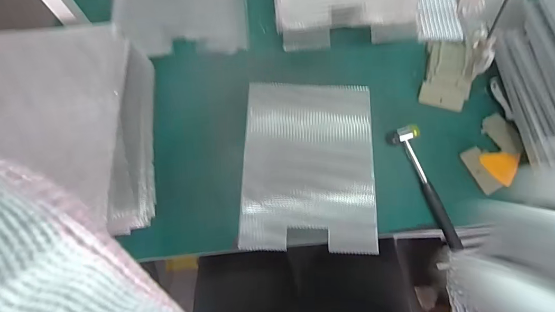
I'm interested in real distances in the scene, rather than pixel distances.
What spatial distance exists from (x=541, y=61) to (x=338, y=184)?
401 millimetres

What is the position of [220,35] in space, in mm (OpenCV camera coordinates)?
(-123, -261, 696)

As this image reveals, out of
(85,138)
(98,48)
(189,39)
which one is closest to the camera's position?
(85,138)

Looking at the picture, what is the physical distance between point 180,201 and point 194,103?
0.683 ft

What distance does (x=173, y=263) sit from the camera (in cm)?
123.8

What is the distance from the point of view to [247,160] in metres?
0.601

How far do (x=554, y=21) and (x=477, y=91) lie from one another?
0.173 meters

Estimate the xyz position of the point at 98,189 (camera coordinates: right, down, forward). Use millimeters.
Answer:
(-252, 47, 453)

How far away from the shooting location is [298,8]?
0.619 meters

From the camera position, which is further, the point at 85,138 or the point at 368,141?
the point at 368,141

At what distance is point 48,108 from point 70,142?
72 millimetres

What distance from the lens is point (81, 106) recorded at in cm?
49.2

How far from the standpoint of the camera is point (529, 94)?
574 mm

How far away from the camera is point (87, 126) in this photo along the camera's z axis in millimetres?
483

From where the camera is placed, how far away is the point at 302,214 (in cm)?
59.2

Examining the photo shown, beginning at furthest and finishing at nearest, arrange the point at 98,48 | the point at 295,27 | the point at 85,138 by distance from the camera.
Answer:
the point at 295,27 > the point at 98,48 > the point at 85,138

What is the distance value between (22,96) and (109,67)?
134mm

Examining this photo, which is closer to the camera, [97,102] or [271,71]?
[97,102]

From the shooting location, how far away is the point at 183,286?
1166 millimetres

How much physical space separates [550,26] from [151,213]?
74.3cm

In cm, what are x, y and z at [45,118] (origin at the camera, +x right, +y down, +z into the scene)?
(-35.1, -5.7, 48.7)

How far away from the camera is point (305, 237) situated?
579mm

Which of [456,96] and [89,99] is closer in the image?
[89,99]
